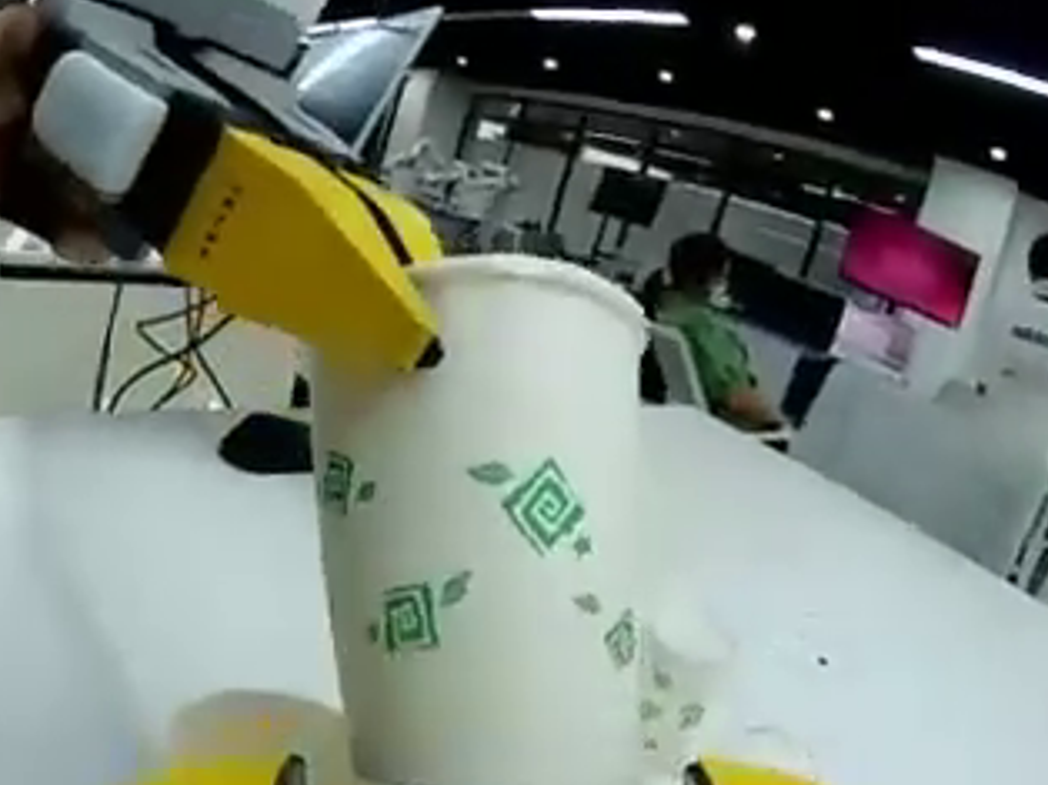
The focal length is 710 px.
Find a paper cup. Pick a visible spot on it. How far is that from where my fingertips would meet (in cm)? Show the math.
Where the fingertips would meet: at (544, 711), depth ≈ 12.8 cm
Paper cup: at (472, 476), depth ≈ 10.6 cm
Ahead = object depth - fingertip depth = 10.6 - 12.8 = -2.2 cm
Right of the fingertips ≈ -1.3 cm
Down from the fingertips ≈ -4.8 cm
Distance = sqrt(ahead^2 + right^2 + down^2) = sqrt((-2.2)^2 + (-1.3)^2 + (-4.8)^2) = 5.4 cm
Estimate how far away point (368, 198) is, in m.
0.128
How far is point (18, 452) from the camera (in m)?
0.447
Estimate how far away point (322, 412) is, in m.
0.120
